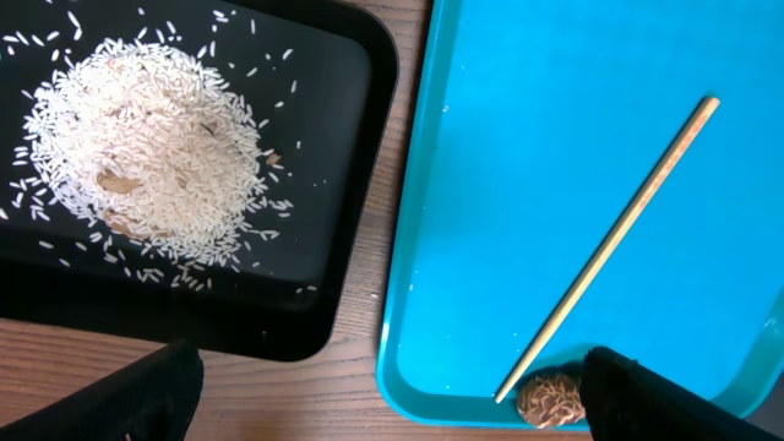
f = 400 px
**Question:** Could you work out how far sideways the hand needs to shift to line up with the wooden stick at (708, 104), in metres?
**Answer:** I'd say 0.185 m to the right.

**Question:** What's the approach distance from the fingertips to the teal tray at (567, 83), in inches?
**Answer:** Looks like 6.5 in.

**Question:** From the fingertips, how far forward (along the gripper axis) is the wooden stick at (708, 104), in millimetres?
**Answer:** 167 mm ahead.

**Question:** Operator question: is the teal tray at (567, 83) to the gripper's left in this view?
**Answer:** Nope.

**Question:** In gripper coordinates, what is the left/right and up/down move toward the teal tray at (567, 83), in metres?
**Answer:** You'd move 0.099 m to the right and 0.044 m up.

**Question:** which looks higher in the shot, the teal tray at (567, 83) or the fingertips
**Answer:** In the shot, the teal tray at (567, 83) appears higher than the fingertips.

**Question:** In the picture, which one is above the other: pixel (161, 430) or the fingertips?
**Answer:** In the picture, the fingertips are above pixel (161, 430).

